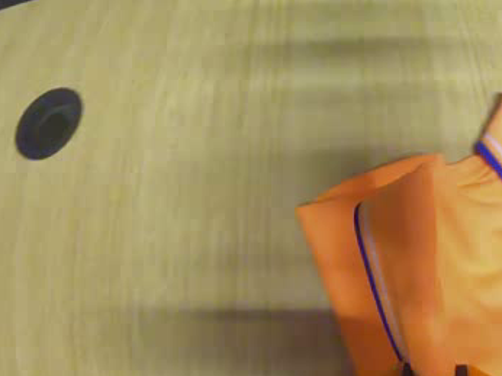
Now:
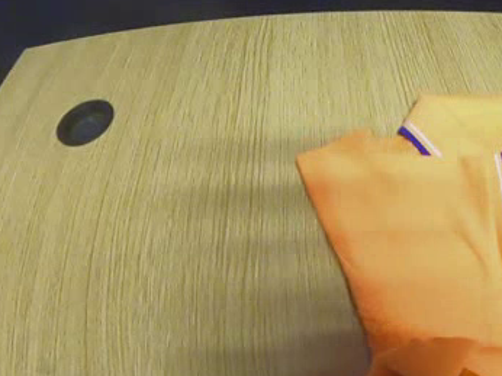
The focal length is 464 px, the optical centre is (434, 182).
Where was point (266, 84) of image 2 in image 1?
[285, 62]
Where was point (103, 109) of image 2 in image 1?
[70, 102]
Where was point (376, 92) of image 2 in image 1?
[441, 76]
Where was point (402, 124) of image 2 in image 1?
[479, 136]
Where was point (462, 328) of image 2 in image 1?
out of view
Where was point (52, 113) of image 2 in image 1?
[11, 111]
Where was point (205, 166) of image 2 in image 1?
[202, 198]
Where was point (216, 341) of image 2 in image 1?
out of view
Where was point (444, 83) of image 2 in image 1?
out of view
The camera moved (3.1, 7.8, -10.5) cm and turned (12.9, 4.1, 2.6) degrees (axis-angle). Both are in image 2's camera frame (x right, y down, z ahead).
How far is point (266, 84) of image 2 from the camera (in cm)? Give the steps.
In image 1: (285, 62)
Lens distortion: too large to triangulate
Depth by eye ≈ 38.0 cm
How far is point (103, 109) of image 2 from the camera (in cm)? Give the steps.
In image 1: (70, 102)
Lens distortion: too large to triangulate
Depth by eye ≈ 33.6 cm
